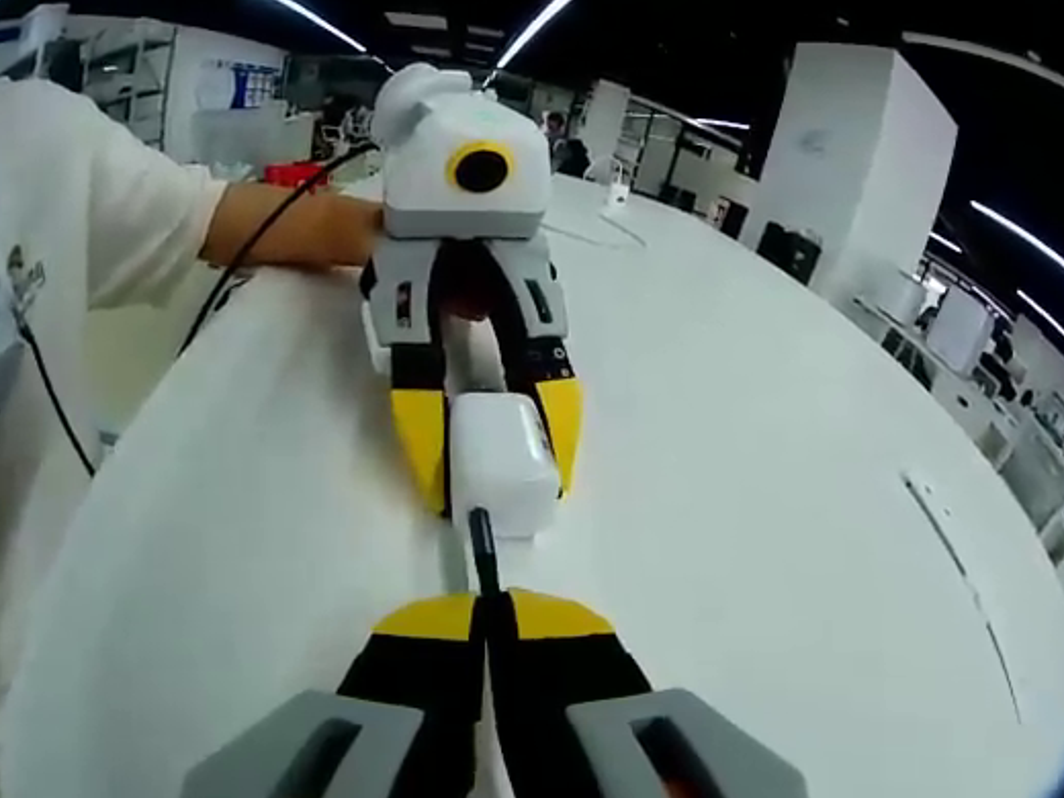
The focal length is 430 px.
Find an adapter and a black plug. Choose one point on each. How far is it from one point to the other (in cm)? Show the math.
Adapter: at (500, 471), depth ≈ 14.4 cm
Black plug: at (479, 549), depth ≈ 13.6 cm
Offset in the image plane ≈ 2.6 cm
Depth offset = 14.4 − 13.6 = 0.8 cm
Total distance = √(offset in the image plane² + depth offset²) = √(2.6² + 0.8²) = 2.7 cm
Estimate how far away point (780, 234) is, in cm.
223.0
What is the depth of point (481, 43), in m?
4.645
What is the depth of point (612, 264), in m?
0.524
